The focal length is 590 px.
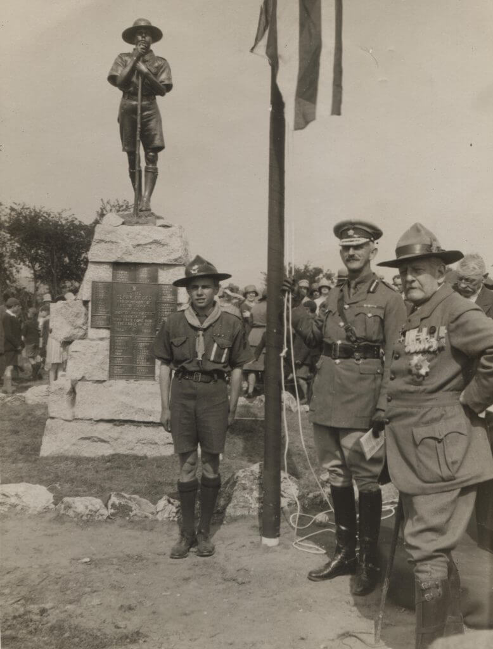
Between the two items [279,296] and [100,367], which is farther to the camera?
[100,367]

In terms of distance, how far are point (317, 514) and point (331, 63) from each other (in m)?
3.61

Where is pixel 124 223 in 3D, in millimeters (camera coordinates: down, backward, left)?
(-1181, -6910, 1425)

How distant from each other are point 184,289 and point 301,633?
14.1 ft

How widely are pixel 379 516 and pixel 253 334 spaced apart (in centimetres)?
627

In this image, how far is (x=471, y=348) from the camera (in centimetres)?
281

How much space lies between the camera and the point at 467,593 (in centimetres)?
354

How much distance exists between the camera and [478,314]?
2889 mm

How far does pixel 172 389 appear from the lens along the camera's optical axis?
442 centimetres

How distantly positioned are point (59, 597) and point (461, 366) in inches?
105

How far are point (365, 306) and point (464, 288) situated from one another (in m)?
1.97

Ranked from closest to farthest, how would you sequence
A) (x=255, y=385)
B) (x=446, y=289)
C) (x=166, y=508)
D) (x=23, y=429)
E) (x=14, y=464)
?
1. (x=446, y=289)
2. (x=166, y=508)
3. (x=14, y=464)
4. (x=23, y=429)
5. (x=255, y=385)

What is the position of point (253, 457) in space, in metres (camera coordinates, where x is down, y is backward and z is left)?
(1.52, -6.76, -0.08)

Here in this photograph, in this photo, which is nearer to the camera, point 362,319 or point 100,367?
point 362,319

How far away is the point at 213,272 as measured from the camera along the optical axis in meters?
4.43

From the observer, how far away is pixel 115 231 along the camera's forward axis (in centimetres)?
677

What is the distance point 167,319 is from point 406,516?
7.56 ft

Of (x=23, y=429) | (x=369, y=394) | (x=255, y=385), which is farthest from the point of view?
(x=255, y=385)

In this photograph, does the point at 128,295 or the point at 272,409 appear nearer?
the point at 272,409

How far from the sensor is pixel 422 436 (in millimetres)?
2887

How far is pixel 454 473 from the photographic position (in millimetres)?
2787

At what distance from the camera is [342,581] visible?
3.84 m

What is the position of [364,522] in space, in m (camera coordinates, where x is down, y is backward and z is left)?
(1.29, -3.85, -0.77)
